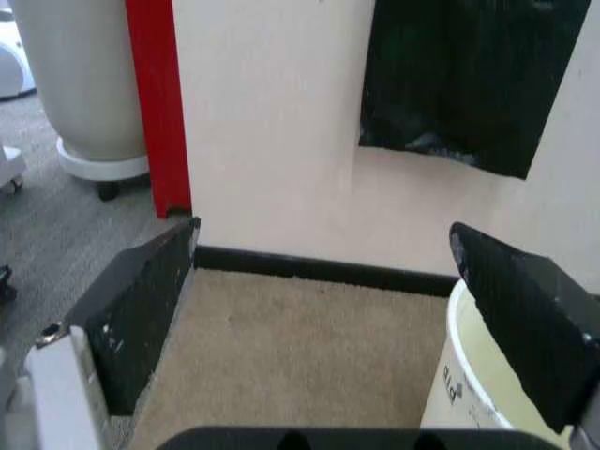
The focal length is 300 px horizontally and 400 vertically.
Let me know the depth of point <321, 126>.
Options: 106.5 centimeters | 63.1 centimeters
63.1 centimeters

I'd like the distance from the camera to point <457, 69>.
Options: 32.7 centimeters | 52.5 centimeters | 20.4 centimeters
52.5 centimeters

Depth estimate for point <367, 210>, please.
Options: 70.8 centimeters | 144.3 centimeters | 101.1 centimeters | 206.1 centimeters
70.8 centimeters

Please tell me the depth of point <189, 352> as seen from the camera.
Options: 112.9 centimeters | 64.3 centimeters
64.3 centimeters

